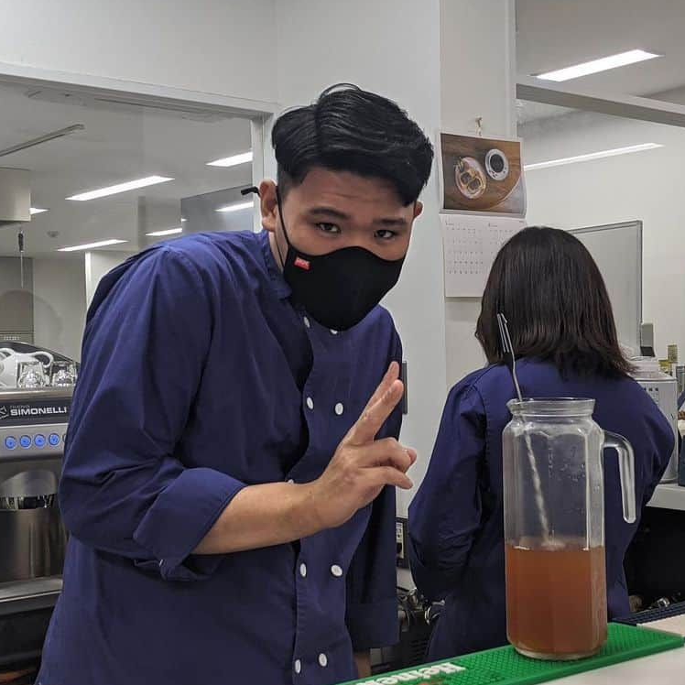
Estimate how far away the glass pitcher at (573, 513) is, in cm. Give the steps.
Edge pixels: (568, 397), (568, 659)
True size ≈ 27.1 cm
Size in pixels = 659 − 397 = 262 px
Focal length ≈ 1010 px
Depth = focal length × true size ÷ size in pixels = 1010 × 27.1 ÷ 262 = 104.5 cm
